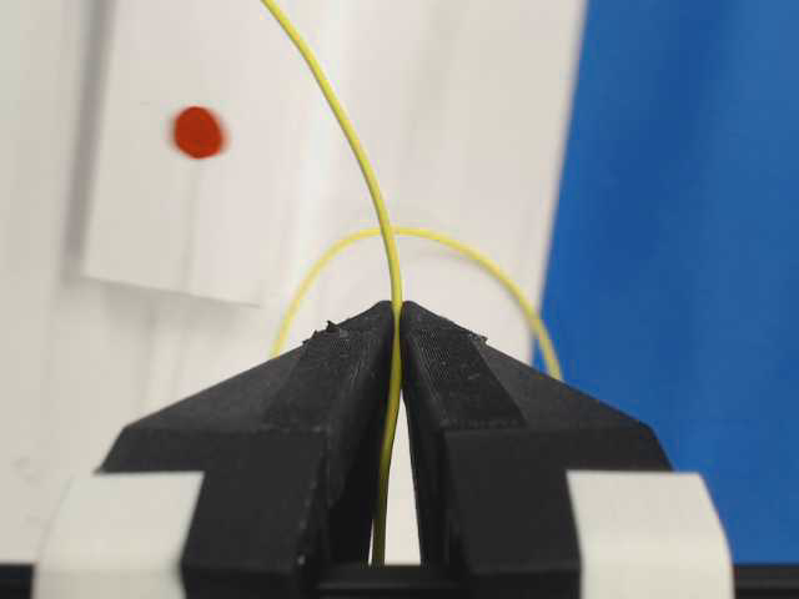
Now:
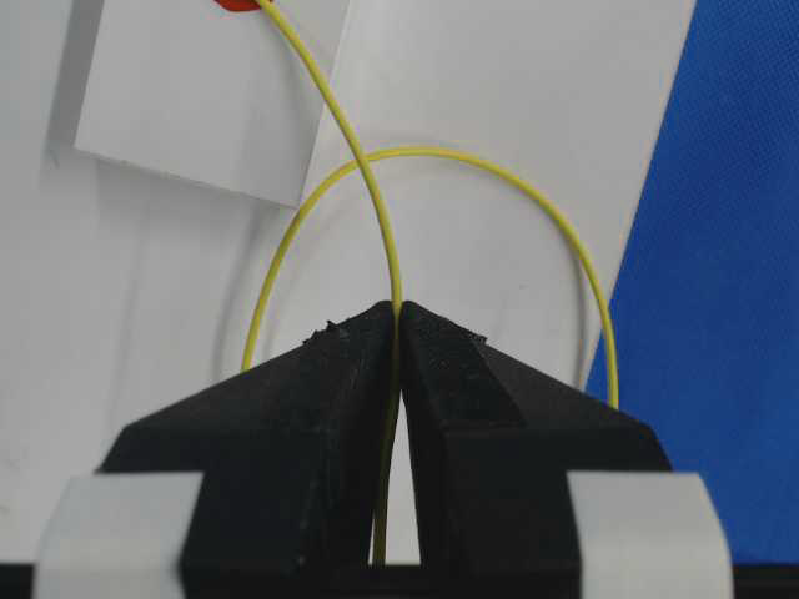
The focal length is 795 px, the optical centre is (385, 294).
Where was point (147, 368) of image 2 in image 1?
hidden
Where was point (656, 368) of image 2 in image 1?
hidden
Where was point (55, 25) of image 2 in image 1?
[60, 178]
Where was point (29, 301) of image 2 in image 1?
[55, 402]
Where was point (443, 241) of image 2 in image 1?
hidden
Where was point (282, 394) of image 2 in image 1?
on the gripper
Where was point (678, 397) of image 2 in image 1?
hidden
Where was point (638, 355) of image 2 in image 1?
hidden
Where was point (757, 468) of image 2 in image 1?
hidden
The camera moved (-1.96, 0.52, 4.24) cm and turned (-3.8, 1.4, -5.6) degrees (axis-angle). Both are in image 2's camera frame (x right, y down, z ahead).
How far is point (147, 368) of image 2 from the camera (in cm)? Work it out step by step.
In image 1: hidden, so can't triangulate
Estimated depth ≈ 21.1 cm
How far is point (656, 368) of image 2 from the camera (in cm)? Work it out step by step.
In image 1: hidden, so can't triangulate
Estimated depth ≈ 22.9 cm
